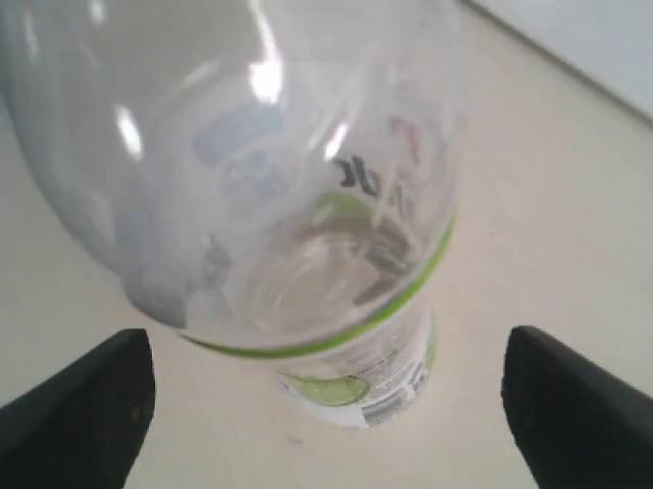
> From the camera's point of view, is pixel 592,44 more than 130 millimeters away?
yes
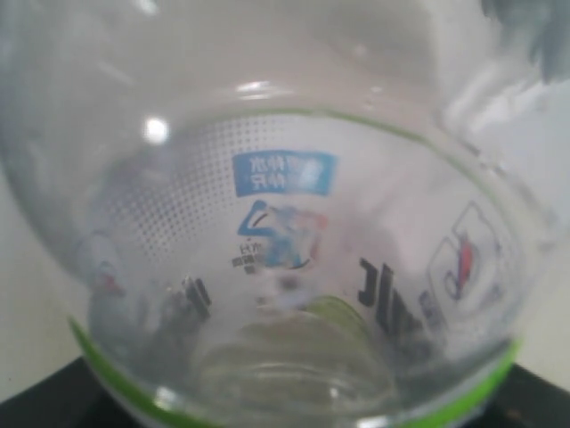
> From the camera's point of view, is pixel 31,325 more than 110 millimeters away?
yes
